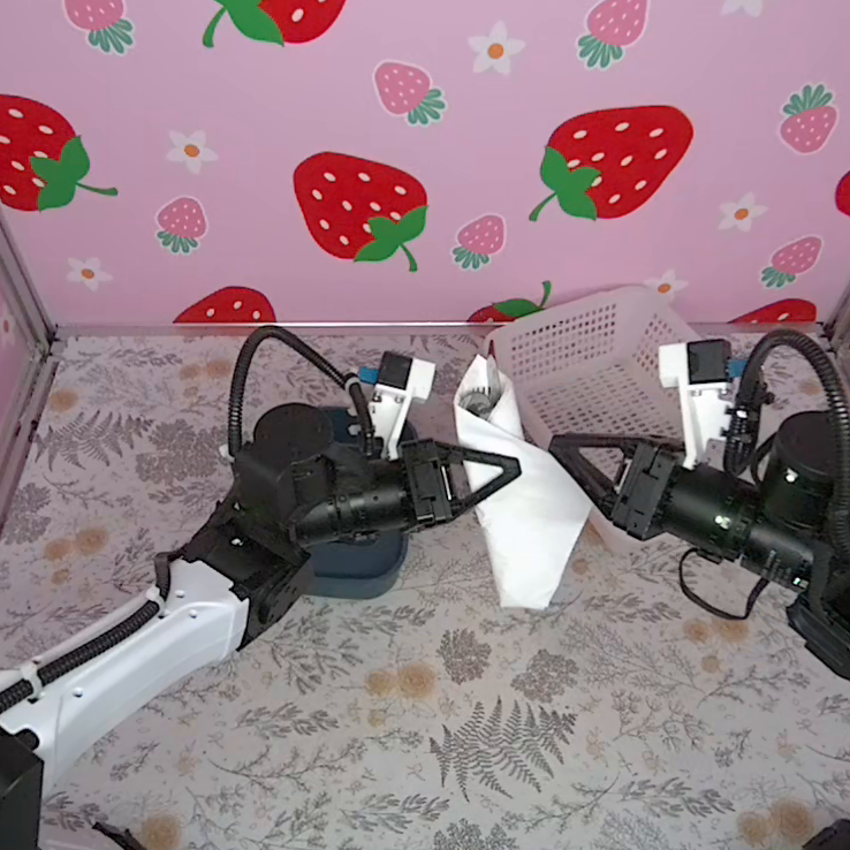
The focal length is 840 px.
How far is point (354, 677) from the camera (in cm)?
91.0
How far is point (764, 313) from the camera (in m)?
1.27
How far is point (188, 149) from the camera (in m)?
1.06
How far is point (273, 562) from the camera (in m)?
0.61
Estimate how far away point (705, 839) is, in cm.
80.8
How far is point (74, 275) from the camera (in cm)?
120.7
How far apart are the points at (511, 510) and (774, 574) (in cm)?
20.8
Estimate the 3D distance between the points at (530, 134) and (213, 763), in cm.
80.8
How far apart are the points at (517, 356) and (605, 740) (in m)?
0.49
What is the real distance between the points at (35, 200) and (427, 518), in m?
0.77
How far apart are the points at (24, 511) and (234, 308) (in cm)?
41.4
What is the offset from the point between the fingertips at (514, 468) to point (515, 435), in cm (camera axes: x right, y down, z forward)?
0.0, -2.7, -0.5
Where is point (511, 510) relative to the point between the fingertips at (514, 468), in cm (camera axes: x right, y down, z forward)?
-0.3, 3.5, -1.0
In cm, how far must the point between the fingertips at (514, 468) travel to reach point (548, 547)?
7.1
